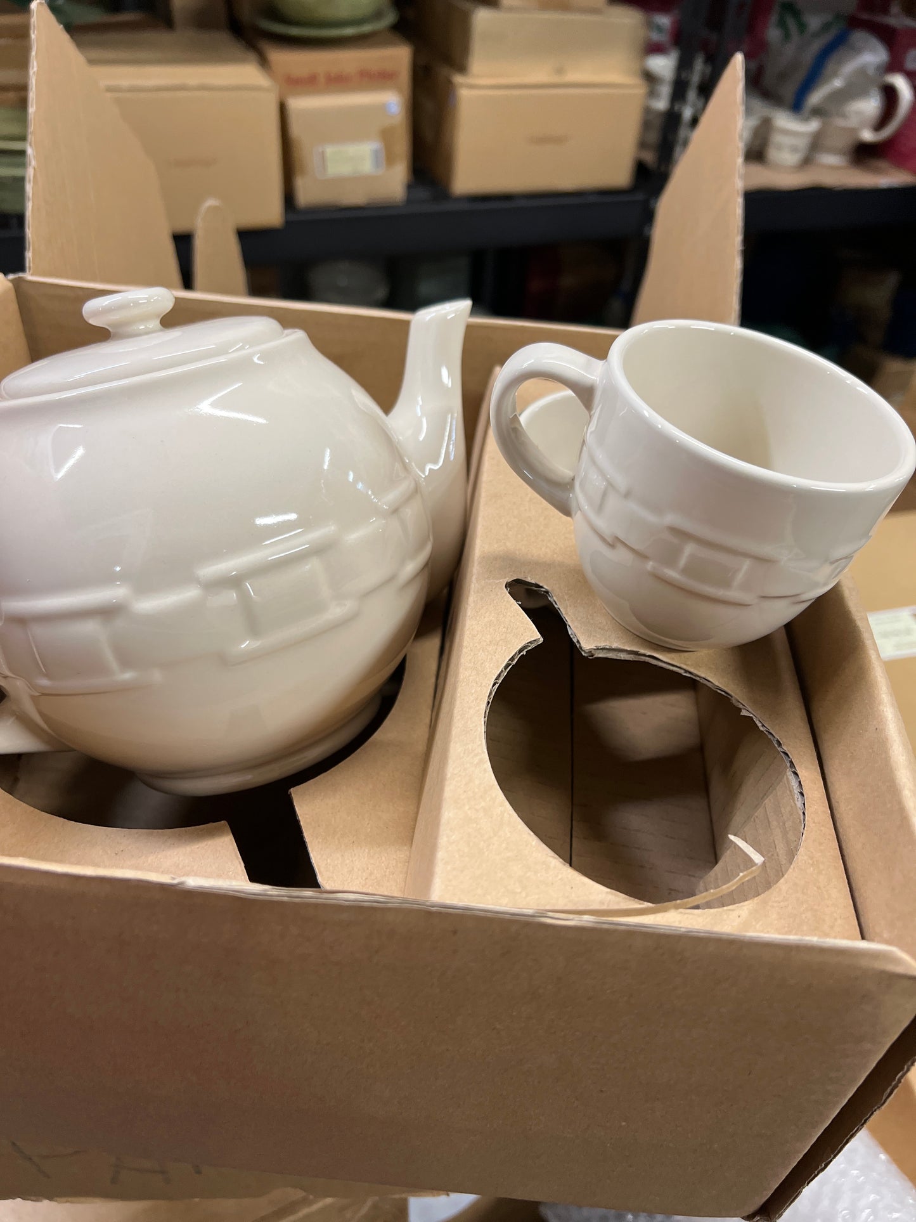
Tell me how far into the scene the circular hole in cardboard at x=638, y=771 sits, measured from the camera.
15.2 inches
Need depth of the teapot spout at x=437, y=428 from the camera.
14.5 inches
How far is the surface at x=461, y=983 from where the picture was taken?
10.4 inches
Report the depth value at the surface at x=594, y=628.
13.3 inches
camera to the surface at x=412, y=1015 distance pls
10.7 inches
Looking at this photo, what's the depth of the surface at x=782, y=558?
11.5 inches
